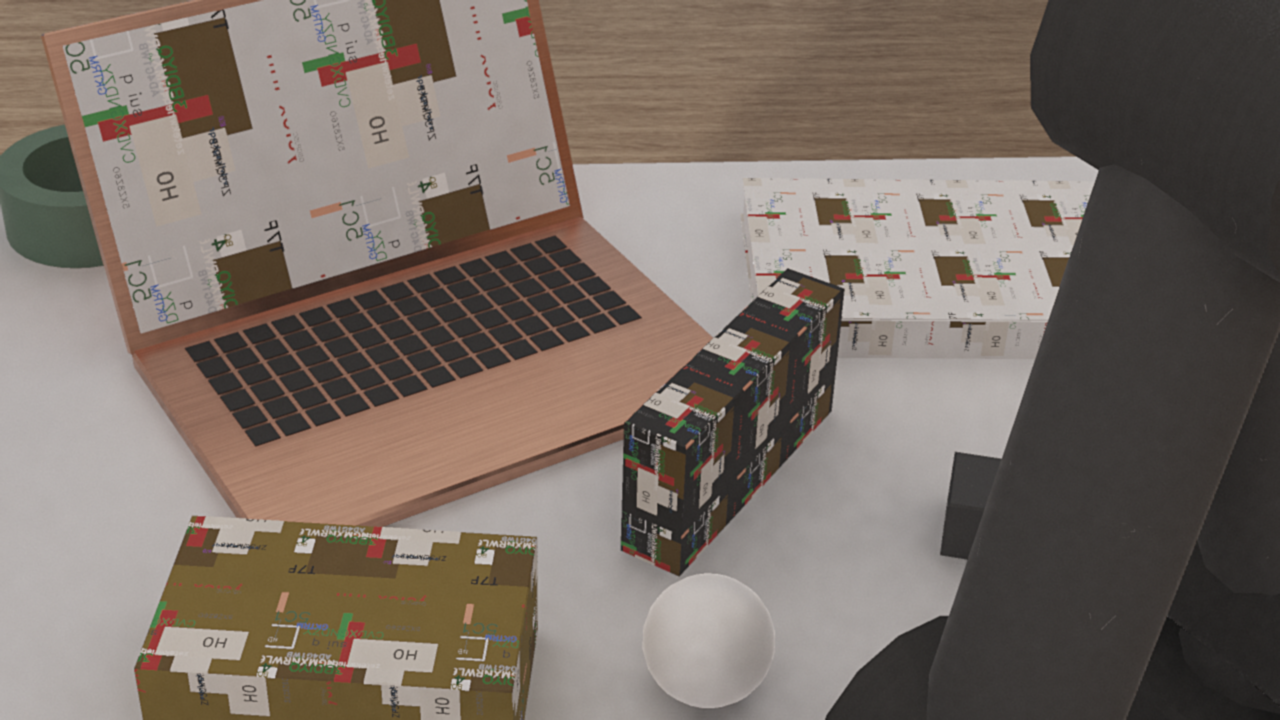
1. checking depth order, the box at [729, 420] or the book at [921, 258] nearer the camera?
1) the book 2) the box
2
2. So how far is the ball at [708, 640] from the box at [729, 420]?
1) 20.9 inches 2) 3.1 inches 3) 5.8 inches 4) 11.0 inches
3
3. Depth reading at the ball at [708, 640]?
1) 65.3 inches 2) 199.2 inches 3) 114.1 inches 4) 37.4 inches
4
4. How far do you reckon the book at [921, 258] is from pixel [333, 23]?
1) 67.2 inches 2) 16.0 inches 3) 41.7 inches 4) 25.9 inches
2
5. What's the camera's distance to pixel [170, 51]?
1) 46.9 inches 2) 21.7 inches 3) 101.3 inches 4) 218.9 inches
1
6. For pixel [1257, 160] and pixel [255, 9], which is farther from the camera?
1) pixel [1257, 160] 2) pixel [255, 9]
2
7. Is pixel [1243, 75] or is pixel [184, 47] the farther one from the camera?
1) pixel [1243, 75] 2) pixel [184, 47]
2
